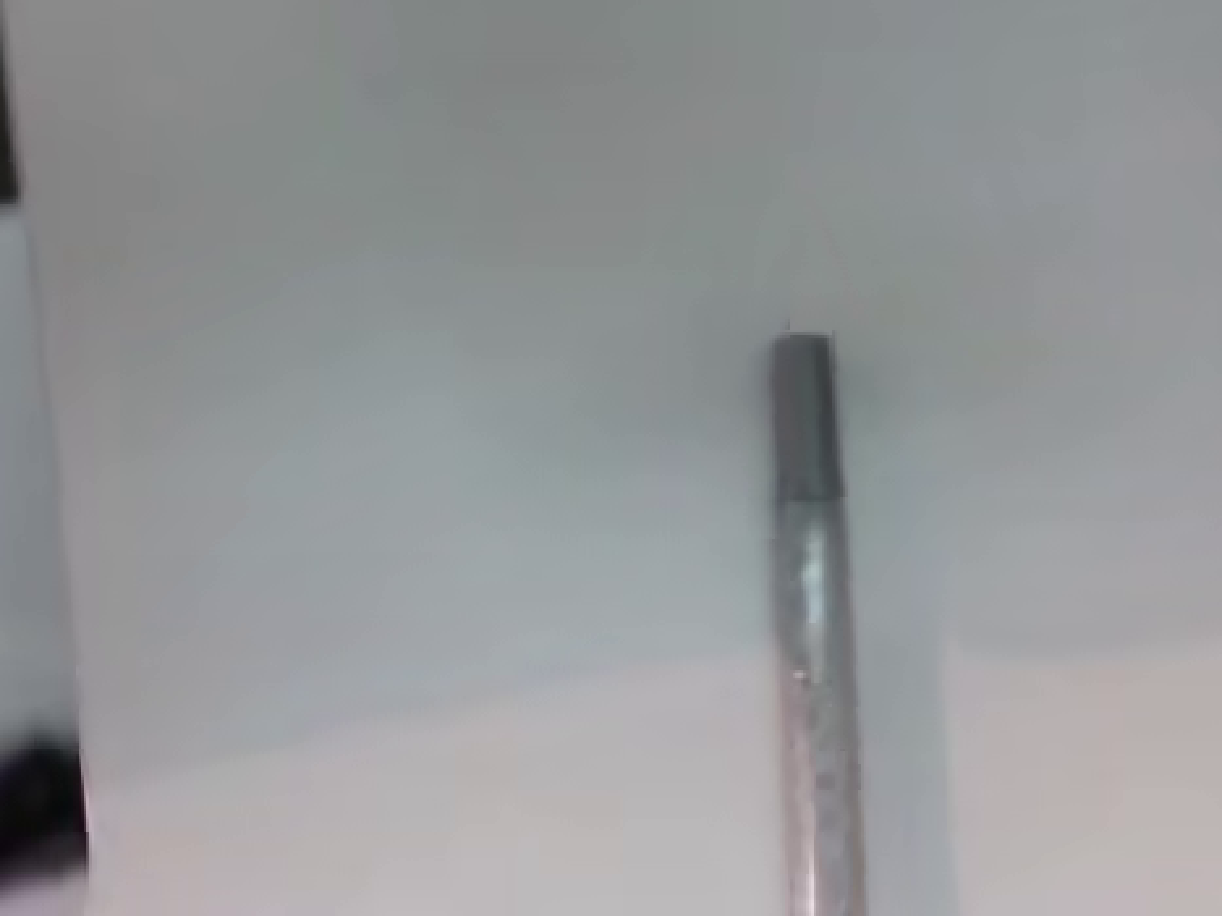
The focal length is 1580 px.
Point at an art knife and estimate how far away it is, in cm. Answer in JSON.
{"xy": [815, 632], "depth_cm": 30.6}
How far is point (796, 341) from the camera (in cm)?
32.2
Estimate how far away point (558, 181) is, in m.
0.336
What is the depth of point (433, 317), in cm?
32.7
